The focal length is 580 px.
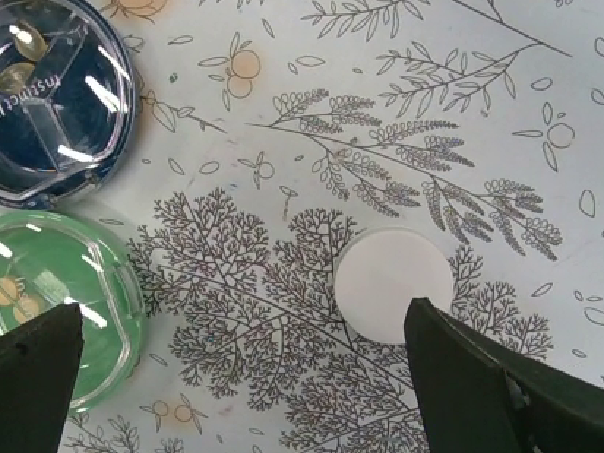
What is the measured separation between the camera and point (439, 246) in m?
0.201

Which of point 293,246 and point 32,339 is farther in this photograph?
point 293,246

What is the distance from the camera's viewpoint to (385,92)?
0.196m

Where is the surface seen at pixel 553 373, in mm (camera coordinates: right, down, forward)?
(43, 25, 101)

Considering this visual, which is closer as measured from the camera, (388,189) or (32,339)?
(32,339)

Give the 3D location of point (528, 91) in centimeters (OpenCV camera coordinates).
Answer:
(7.3, -4.4, 19.3)

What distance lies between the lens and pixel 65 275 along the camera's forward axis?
7.80 inches

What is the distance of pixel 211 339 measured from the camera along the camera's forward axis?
209 mm

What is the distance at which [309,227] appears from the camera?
203 millimetres

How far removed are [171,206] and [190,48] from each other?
0.055 m

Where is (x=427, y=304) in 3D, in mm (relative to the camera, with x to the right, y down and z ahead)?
(31, 19, 144)

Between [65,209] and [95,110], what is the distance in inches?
1.63

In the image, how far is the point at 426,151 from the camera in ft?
0.648

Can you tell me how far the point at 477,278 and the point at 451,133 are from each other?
50 mm

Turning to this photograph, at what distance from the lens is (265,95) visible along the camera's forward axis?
0.198m

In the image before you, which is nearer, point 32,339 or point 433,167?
point 32,339

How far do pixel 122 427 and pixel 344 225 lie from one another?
116mm

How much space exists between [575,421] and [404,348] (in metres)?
0.129

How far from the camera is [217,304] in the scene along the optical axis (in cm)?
20.8

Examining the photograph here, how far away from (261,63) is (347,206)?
0.187 feet

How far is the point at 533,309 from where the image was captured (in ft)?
0.662
